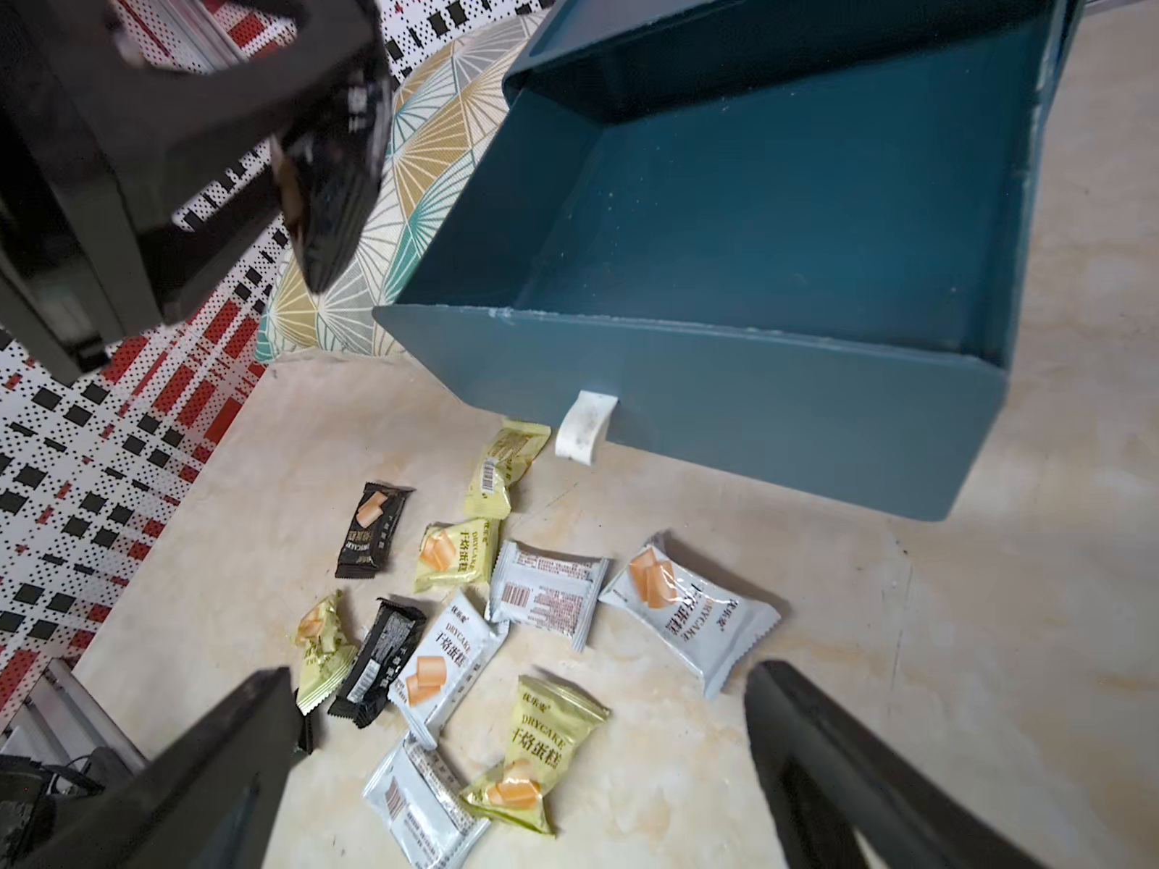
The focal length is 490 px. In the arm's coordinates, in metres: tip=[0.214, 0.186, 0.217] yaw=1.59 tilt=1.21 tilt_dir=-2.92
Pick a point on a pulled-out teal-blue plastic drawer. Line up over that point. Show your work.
Pulled-out teal-blue plastic drawer: at (718, 421)
Going straight down, the gripper lands at: (715, 802)
Gap right in the picture ~ 0.051 m
Gap up in the picture ~ 0.068 m
Picture right, in the arm's axes = (cos(yaw), sin(yaw)) = (cos(1.59), sin(1.59)) = (-0.019, 1.000)
Picture up, in the arm's axes = (-sin(yaw), cos(yaw)) = (-1.000, -0.019)
Move = gap right * picture right + gap up * picture up = 0.051 * (-0.019, 1.000) + 0.068 * (-1.000, -0.019) = (-0.069, 0.050) m
New position = tip + move = (0.214, 0.186) + (-0.069, 0.050) = (0.145, 0.236) m
Distance to move = sqrt((-0.069)**2 + 0.050**2) = 0.085 m
Already lined up (within 0.02 m)? 0.085 >= 0.02, so no
